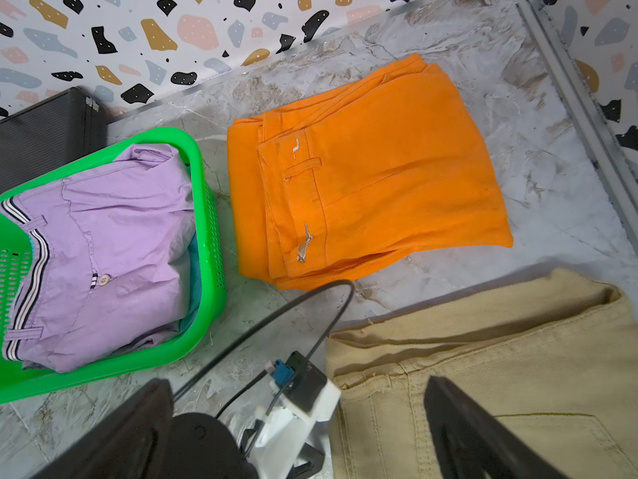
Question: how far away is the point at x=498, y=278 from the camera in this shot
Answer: around 12.4 in

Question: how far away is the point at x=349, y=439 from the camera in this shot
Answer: around 11.3 in

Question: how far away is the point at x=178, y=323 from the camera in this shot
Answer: around 12.0 in

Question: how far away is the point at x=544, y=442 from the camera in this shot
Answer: around 10.8 in

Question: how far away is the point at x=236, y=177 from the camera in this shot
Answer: around 14.6 in

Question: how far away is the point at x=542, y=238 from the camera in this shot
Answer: around 12.4 in

